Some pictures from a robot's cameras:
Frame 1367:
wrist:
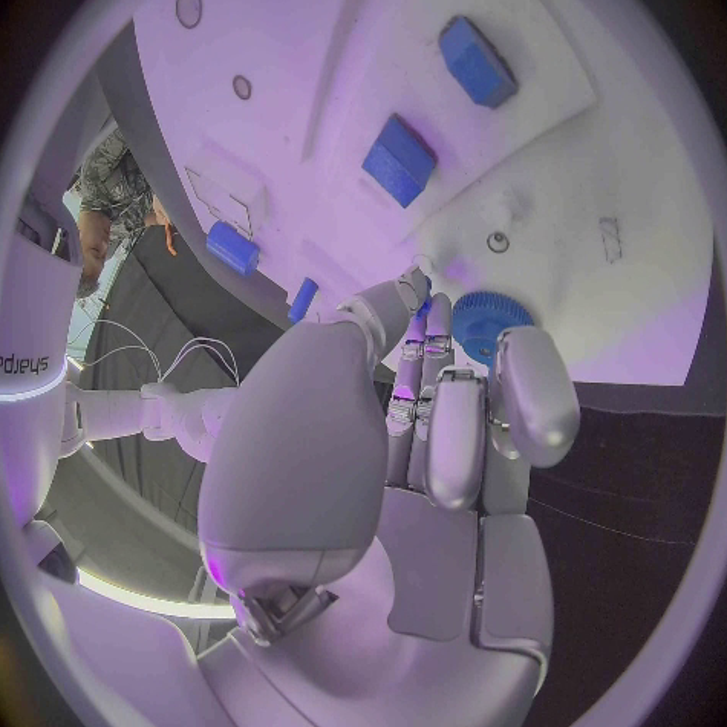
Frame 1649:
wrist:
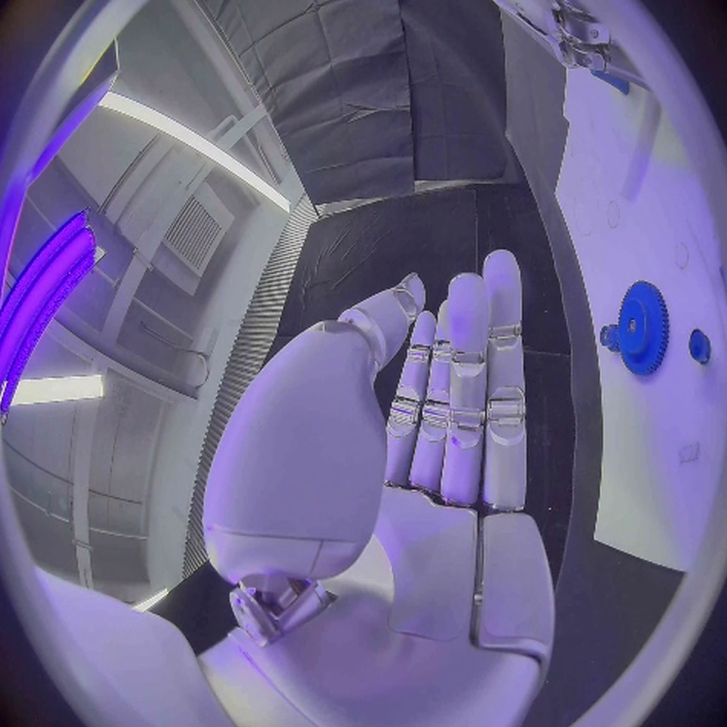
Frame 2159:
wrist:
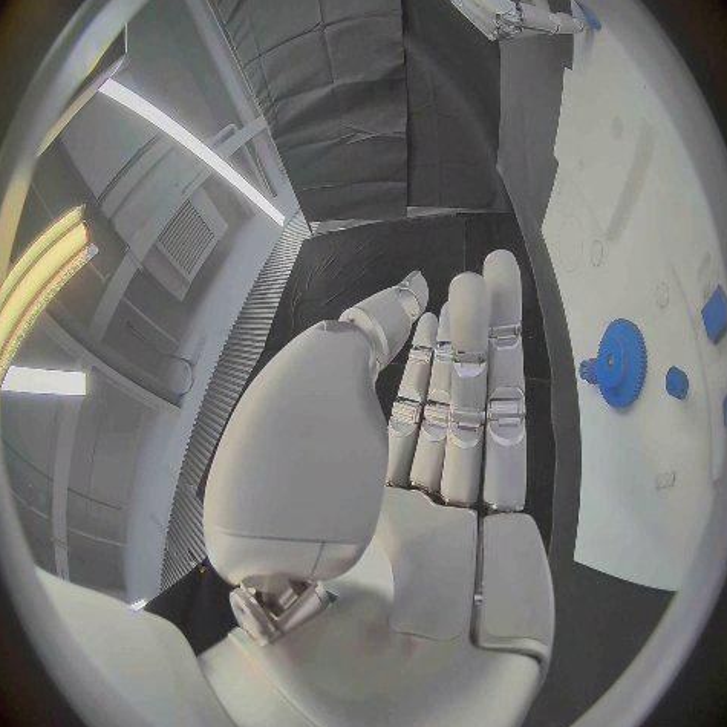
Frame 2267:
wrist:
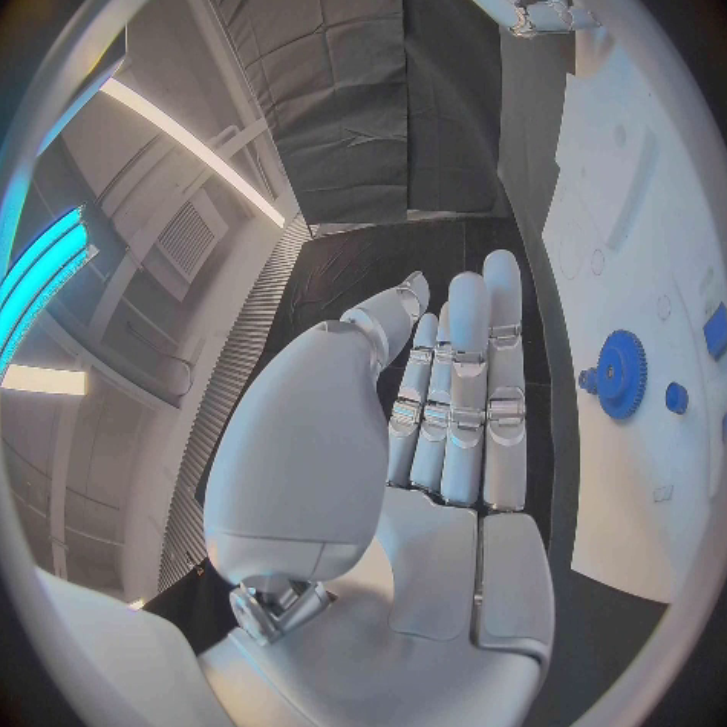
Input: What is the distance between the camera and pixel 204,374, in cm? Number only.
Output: 118.2
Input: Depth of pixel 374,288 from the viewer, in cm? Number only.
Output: 96.0
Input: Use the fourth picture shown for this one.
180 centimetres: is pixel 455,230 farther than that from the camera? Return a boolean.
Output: false
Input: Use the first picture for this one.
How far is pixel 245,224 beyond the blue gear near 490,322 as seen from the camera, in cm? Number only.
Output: 3.4
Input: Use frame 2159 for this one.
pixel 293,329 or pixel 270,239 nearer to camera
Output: pixel 293,329
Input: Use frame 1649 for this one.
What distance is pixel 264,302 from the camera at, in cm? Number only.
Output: 127.5
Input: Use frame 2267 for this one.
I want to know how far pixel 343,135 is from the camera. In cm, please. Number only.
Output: 80.7
